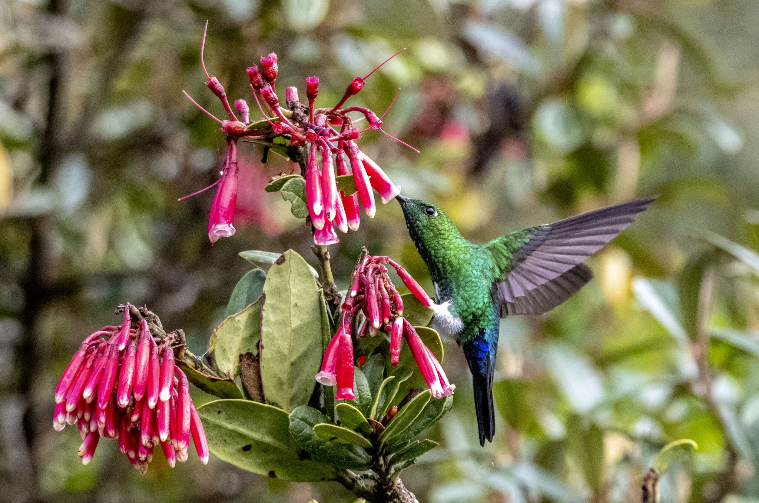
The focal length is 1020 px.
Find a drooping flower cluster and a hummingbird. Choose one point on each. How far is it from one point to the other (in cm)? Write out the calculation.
Drooping flower cluster: at (304, 132), depth: about 28.1 cm
Hummingbird: at (504, 278), depth: about 42.7 cm
Difference in the image plane: about 8.5 cm
Depth difference = 42.7 - 28.1 = 14.6 cm
Total distance = sqrt(difference in the image plane^2 + depth difference^2) = sqrt(8.5^2 + 14.6^2) = 16.9 cm
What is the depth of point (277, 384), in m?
0.287
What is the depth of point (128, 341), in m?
0.287
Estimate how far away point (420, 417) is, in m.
0.281
